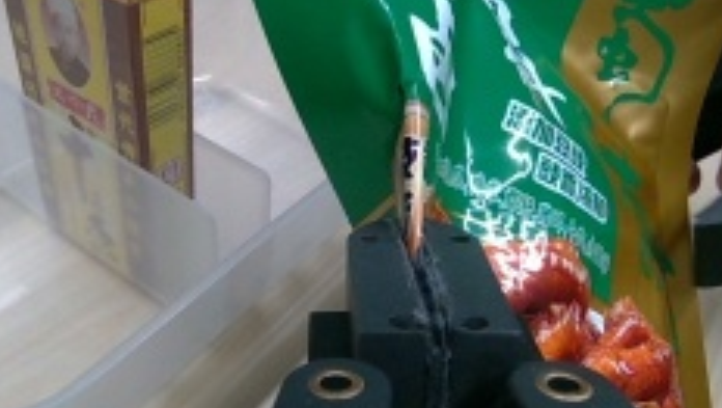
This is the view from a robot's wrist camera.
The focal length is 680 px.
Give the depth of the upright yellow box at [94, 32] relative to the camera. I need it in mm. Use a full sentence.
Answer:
The upright yellow box at [94, 32] sits 198 mm from the camera.
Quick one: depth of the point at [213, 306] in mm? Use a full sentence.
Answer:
The point at [213, 306] appears at a camera distance of 218 mm.
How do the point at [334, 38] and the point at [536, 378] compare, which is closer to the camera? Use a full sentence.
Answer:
Weighing the point at [334, 38] against the point at [536, 378] for camera distance, the nearer is the point at [536, 378].
